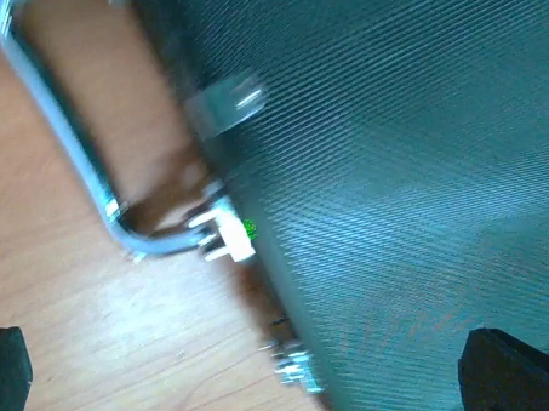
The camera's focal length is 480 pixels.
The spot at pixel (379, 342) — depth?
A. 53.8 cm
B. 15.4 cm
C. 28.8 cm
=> B.
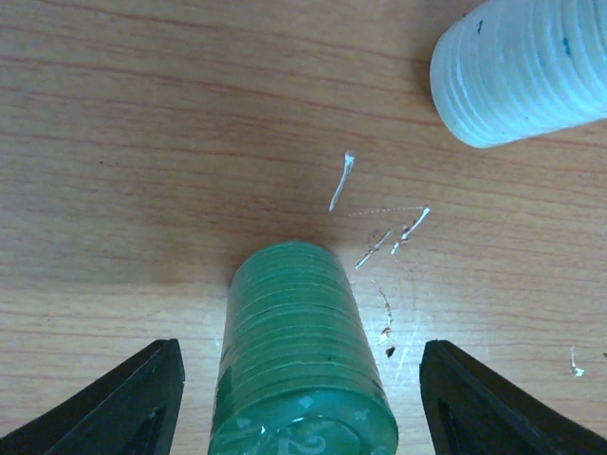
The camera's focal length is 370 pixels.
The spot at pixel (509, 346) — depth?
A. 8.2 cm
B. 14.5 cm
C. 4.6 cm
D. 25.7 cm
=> B.
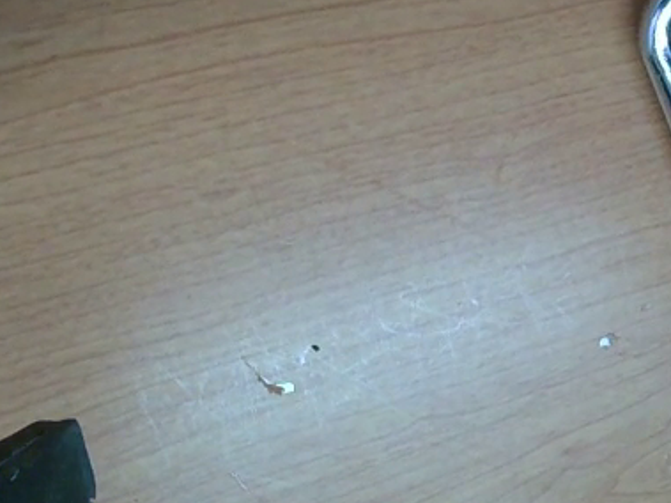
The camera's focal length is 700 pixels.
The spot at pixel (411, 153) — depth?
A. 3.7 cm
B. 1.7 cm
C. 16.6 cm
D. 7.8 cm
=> C.
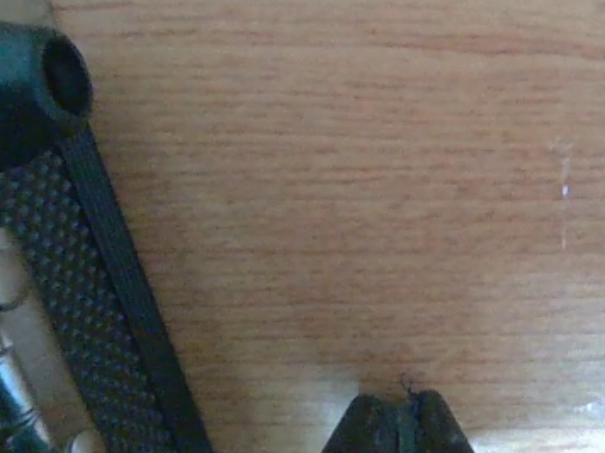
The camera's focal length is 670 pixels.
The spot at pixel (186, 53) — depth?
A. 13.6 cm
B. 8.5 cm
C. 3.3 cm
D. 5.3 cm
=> B.
